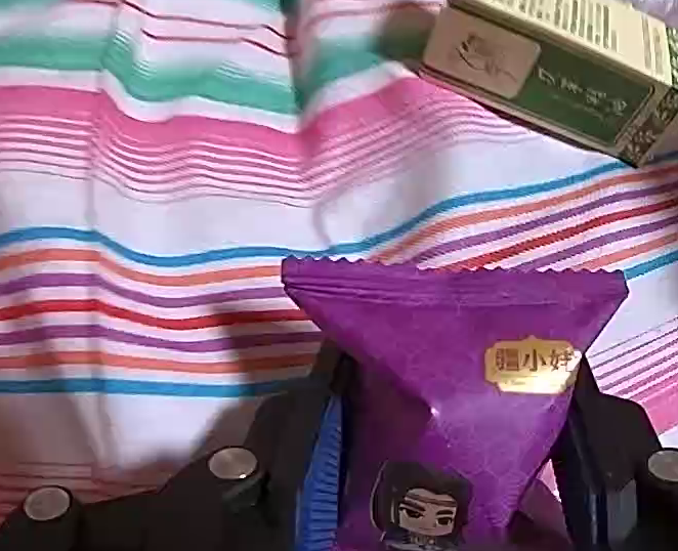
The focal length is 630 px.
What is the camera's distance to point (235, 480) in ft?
0.26

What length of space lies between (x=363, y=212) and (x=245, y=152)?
1.32 inches

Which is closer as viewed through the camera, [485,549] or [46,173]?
[485,549]

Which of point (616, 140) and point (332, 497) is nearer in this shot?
point (332, 497)

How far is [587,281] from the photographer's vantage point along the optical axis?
92 mm

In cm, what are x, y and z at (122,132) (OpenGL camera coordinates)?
(-5.2, 3.2, -14.0)

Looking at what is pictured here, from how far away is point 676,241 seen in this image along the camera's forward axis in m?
0.15

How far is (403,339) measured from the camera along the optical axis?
91 mm

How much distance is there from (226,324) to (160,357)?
0.02 metres

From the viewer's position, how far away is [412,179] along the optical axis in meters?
0.15

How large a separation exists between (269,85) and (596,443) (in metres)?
0.13

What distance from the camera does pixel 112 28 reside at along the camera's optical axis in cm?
14.7

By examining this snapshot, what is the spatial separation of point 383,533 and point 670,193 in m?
0.13

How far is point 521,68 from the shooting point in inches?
5.86

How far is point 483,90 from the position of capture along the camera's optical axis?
0.522ft

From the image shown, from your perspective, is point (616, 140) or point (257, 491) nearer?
point (257, 491)

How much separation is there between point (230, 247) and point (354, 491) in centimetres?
6.6

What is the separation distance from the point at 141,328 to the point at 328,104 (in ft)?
0.26

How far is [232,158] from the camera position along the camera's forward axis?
0.499ft

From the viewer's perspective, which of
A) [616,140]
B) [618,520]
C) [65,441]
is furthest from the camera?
[616,140]

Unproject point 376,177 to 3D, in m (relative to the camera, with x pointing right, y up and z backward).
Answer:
(0.009, 0.024, -0.155)

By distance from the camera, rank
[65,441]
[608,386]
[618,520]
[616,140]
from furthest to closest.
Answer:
[616,140] > [608,386] > [65,441] > [618,520]

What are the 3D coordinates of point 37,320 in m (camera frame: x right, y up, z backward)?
(-0.062, -0.011, -0.119)
